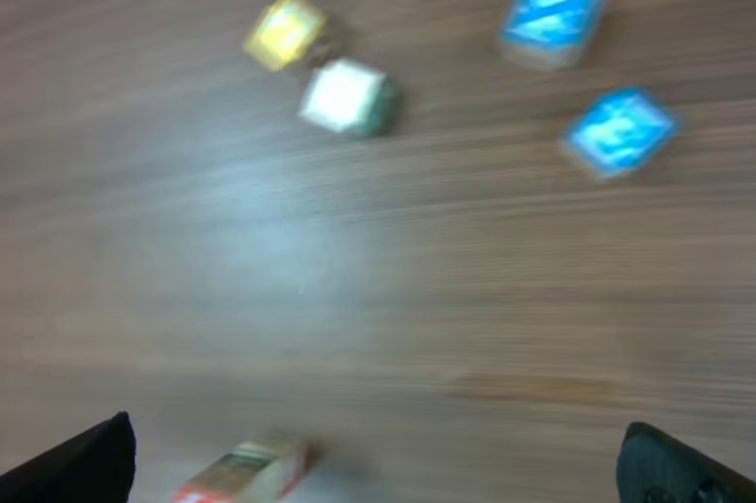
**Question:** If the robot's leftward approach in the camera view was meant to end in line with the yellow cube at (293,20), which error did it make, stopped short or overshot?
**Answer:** stopped short

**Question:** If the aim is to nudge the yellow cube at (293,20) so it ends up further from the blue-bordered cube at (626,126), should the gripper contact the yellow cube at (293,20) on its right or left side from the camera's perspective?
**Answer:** right

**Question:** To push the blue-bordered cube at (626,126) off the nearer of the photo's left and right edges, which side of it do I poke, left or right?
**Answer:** left

